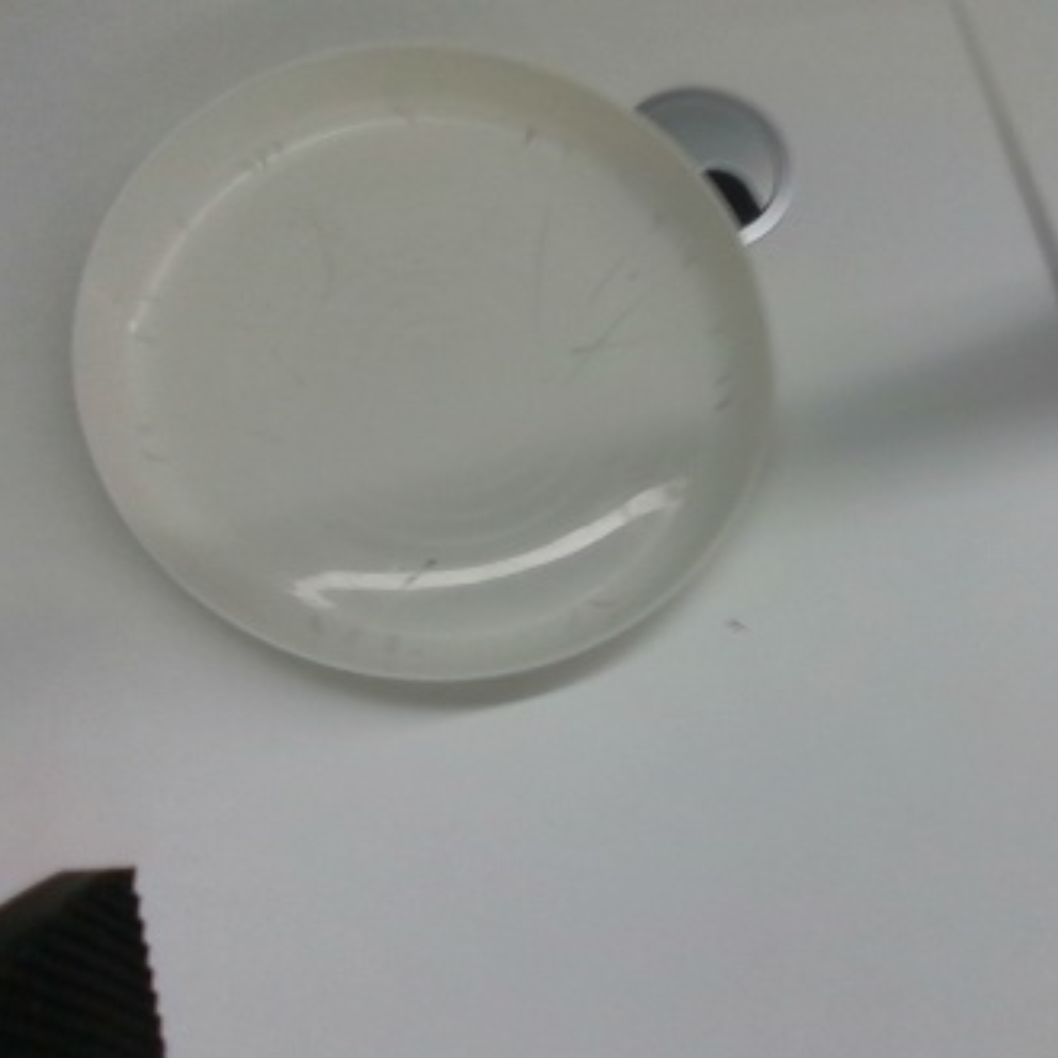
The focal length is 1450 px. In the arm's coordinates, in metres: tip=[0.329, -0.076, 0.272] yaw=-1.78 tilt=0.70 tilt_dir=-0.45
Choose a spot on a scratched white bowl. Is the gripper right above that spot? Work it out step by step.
Scratched white bowl: pixel (428, 379)
Where the gripper would land: (520, 1043)
Error right in the picture ≈ -0.035 m
Error up in the picture ≈ 0.178 m
Picture right, in the arm's axes = (cos(yaw), sin(yaw)) = (cos(-1.78), sin(-1.78)) = (-0.208, -0.978)
Picture up, in the arm's axes = (-sin(yaw), cos(yaw)) = (0.978, -0.208)
Move = error right × picture right + error up × picture up = -0.035 × (-0.208, -0.978) + 0.178 × (0.978, -0.208) = (0.181, -0.003) m
Goal = tip + move = (0.329, -0.076) + (0.181, -0.003) = (0.510, -0.079) m
Length of the move = √(0.181² + (-0.003)²) = 0.181 m
Lined up (within 0.02 m)? 0.181 ≥ 0.02, so no
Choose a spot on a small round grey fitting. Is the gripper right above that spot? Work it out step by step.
Small round grey fitting: pixel (719, 129)
Where the gripper would land: (520, 1043)
Error right in the picture ≈ 0.050 m
Error up in the picture ≈ 0.272 m
Picture right, in the arm's axes = (cos(yaw), sin(yaw)) = (cos(-1.78), sin(-1.78)) = (-0.208, -0.978)
Picture up, in the arm's axes = (-sin(yaw), cos(yaw)) = (0.978, -0.208)
Move = error right × picture right + error up × picture up = 0.050 × (-0.208, -0.978) + 0.272 × (0.978, -0.208) = (0.256, -0.105) m
Goal = tip + move = (0.329, -0.076) + (0.256, -0.105) = (0.585, -0.181) m
Length of the move = √(0.256² + (-0.105)²) = 0.277 m
Lined up (within 0.02 m)? 0.277 ≥ 0.02, so no
